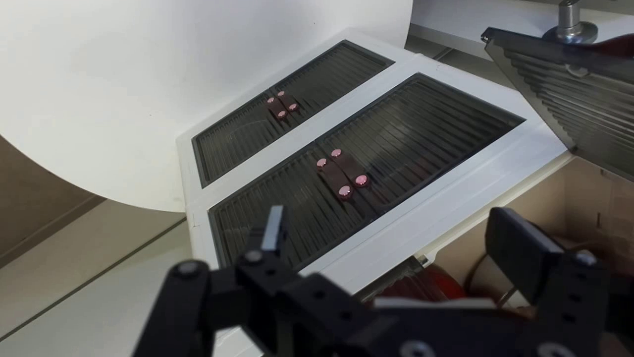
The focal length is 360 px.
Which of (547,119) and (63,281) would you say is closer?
(547,119)

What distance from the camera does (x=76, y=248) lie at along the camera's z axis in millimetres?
1164

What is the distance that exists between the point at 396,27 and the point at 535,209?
1.743ft

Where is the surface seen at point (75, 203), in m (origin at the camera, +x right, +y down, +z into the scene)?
(-0.932, 0.093, 1.404)

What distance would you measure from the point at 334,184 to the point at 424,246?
156mm

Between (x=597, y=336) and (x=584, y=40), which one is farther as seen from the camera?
(x=584, y=40)

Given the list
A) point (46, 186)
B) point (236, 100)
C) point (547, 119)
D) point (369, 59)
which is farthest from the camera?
point (46, 186)

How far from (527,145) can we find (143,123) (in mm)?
684

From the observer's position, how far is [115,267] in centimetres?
101.6

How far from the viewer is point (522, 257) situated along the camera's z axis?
134 millimetres

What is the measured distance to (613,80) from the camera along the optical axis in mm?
201

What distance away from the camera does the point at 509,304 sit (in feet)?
1.412

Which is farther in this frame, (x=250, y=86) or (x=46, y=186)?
(x=46, y=186)

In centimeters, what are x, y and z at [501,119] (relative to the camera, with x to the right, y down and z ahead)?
(21.3, -7.0, 42.1)

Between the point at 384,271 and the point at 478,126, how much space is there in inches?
8.34

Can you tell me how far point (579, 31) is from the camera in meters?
0.705

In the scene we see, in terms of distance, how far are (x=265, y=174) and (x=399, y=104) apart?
226 mm

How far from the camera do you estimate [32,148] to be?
699mm

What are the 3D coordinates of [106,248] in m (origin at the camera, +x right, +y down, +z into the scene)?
(-0.630, 0.207, 1.087)

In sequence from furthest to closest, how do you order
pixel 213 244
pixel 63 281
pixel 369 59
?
pixel 63 281 > pixel 369 59 > pixel 213 244

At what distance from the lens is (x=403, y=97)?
1.765 ft

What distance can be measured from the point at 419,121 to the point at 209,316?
438 millimetres

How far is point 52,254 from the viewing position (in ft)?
3.944
